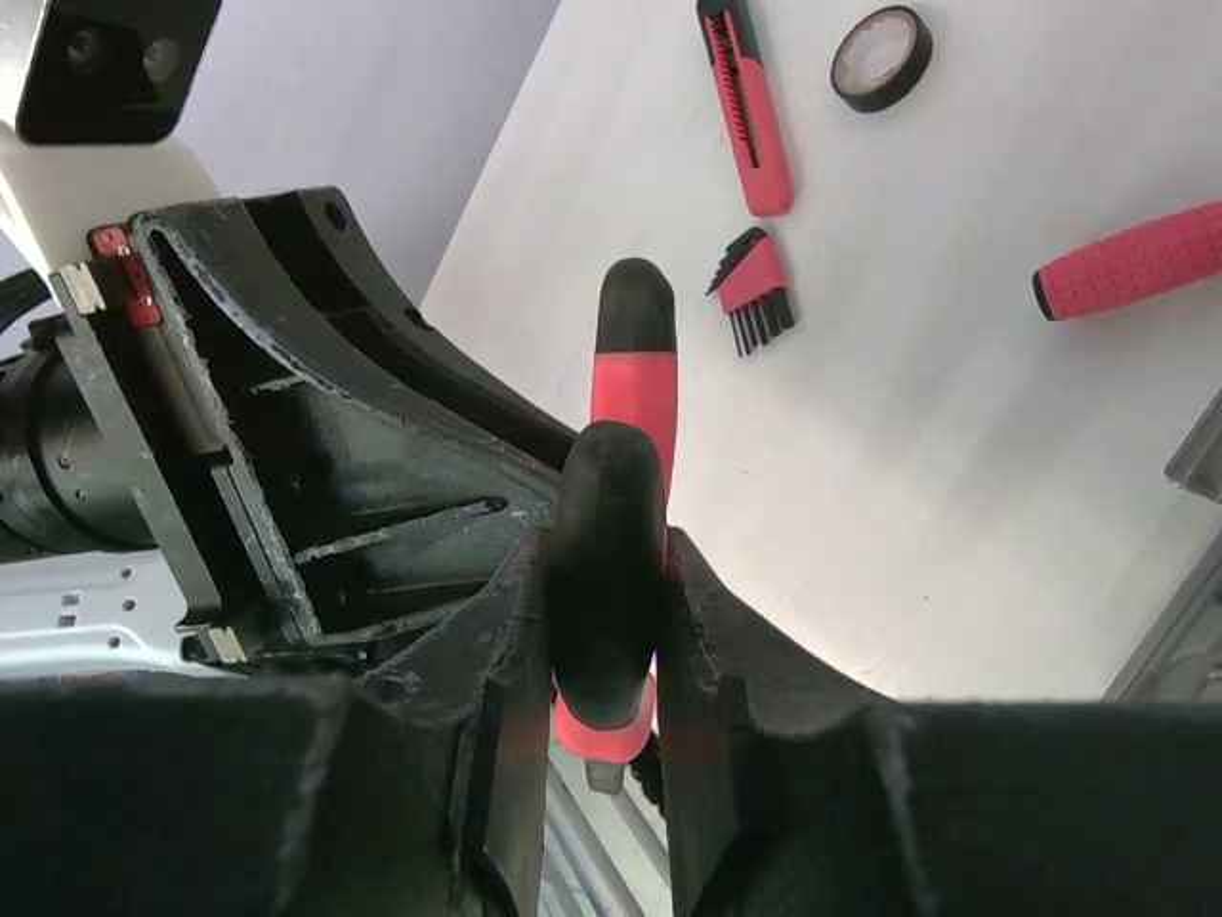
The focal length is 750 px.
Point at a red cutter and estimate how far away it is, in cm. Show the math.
Location: (745, 94)
Endpoints: (724, 111), (772, 99)
Size in the image = √((772 - 724)² + (111 - 99)²) = 49 px
Physical size ≈ 2.5 cm
Distance = focal length · physical size / size in the image = 750 · 2.5 / 49 = 38.3 cm
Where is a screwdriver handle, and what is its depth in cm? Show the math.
Location: (1169, 253)
Endpoints: (1122, 231), (1144, 296)
Size in the image = √((1144 - 1122)² + (296 - 231)²) = 69 px
Physical size ≈ 2.2 cm
Distance = focal length · physical size / size in the image = 750 · 2.2 / 69 = 23.9 cm
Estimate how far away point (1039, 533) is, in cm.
24.8
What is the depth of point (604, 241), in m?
0.454
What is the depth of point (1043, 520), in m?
0.248
